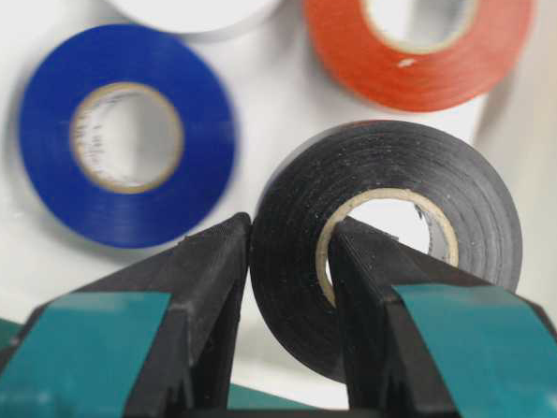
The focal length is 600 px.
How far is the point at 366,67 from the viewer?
0.634ft

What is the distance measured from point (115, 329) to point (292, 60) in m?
0.153

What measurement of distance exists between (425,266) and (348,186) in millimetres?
31

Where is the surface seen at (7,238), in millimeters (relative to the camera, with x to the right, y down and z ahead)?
(-101, 11, 220)

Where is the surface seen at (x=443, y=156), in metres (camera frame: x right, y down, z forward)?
(0.038, -0.012, 0.137)

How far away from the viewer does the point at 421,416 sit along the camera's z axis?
6.7cm

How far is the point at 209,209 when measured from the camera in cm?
19.9

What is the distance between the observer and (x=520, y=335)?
0.076 meters

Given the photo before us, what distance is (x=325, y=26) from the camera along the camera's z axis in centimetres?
19.3

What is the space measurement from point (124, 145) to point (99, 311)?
0.430ft

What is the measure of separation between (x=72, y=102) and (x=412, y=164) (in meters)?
0.119

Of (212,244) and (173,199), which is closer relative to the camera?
(212,244)

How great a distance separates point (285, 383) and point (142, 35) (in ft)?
0.406

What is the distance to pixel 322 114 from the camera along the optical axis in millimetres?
215

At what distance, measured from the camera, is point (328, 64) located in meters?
0.194

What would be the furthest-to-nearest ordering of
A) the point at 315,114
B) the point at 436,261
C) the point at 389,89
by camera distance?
the point at 315,114 → the point at 389,89 → the point at 436,261

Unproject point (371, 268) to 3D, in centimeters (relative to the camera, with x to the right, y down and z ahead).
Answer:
(1.7, 1.1, 10.8)

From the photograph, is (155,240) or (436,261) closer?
(436,261)

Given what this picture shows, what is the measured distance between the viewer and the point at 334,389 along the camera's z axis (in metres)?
0.197

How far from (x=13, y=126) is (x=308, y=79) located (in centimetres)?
10.8

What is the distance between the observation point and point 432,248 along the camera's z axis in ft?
0.479

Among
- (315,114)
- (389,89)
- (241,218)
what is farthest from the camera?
(315,114)

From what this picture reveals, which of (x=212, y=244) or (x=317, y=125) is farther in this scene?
(x=317, y=125)
